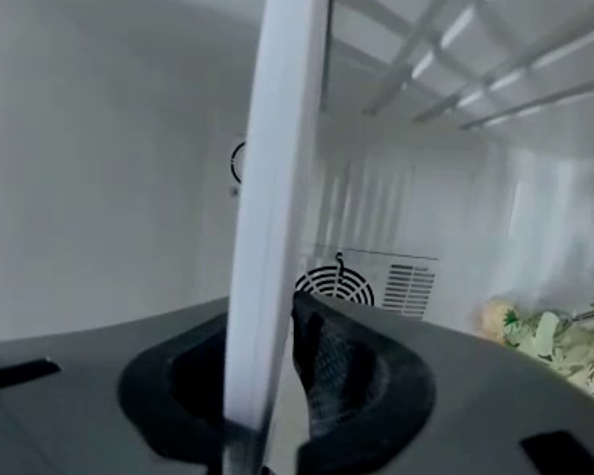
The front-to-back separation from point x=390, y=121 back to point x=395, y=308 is 0.042 meters.
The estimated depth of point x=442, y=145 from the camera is 0.179 meters.
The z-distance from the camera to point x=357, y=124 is 0.176 meters.
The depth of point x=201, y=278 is 0.214 meters.
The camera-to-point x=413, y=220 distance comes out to 0.197 meters.
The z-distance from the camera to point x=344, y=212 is 0.193 meters.
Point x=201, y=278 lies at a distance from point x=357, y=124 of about 0.189 meters.
